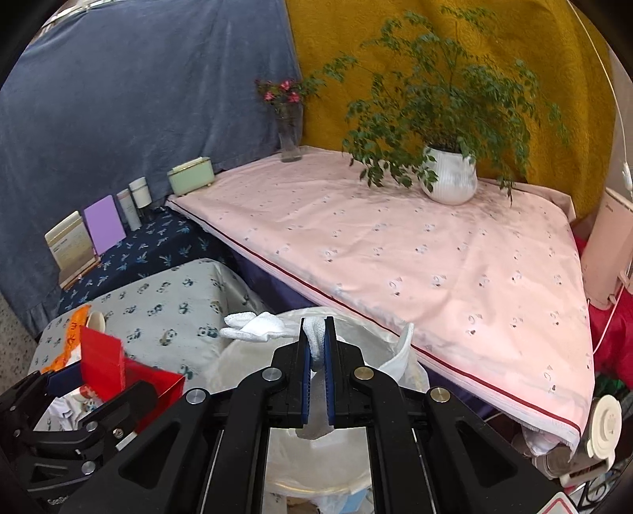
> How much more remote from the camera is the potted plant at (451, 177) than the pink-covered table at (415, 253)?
My estimate is 8.0 cm.
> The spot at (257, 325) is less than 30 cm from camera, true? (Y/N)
Y
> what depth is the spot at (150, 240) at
Looks like 73.6 cm.
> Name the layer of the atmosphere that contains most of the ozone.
The stratosphere.
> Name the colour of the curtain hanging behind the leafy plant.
Mustard yellow.
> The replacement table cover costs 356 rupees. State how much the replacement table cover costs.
The replacement table cover costs 356 rupees.
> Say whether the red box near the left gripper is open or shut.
The red box is open.
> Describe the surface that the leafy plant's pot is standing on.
A table with a pink patterned cover.
